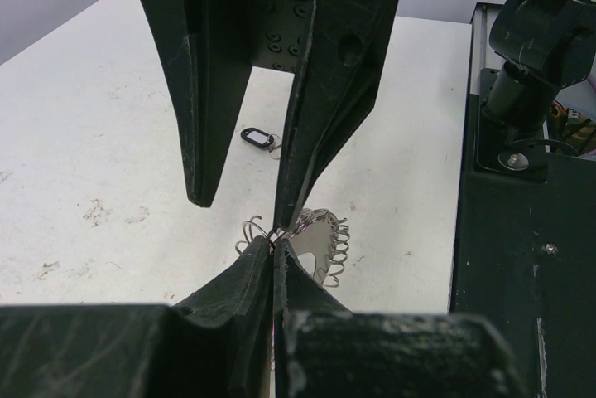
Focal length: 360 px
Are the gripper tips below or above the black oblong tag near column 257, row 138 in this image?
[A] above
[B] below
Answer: [B] below
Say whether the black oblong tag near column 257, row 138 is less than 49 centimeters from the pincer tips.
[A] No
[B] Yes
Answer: [B] Yes
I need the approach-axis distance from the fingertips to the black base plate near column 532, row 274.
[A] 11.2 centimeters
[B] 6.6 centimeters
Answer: [B] 6.6 centimeters
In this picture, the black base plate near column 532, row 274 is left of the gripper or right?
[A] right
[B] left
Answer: [A] right
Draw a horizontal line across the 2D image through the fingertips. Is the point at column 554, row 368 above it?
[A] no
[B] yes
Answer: [A] no
